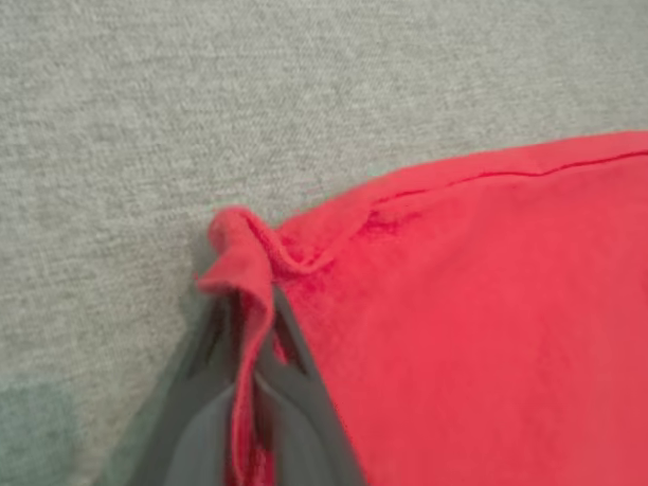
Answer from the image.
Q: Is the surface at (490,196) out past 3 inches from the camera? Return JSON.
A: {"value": true}
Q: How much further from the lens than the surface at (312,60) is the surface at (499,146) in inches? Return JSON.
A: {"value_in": 1}
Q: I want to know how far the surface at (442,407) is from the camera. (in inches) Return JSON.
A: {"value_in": 4}
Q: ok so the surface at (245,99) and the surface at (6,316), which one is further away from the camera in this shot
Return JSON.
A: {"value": "surface at (245,99)"}
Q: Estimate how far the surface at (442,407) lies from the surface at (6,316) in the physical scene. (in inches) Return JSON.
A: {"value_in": 3}
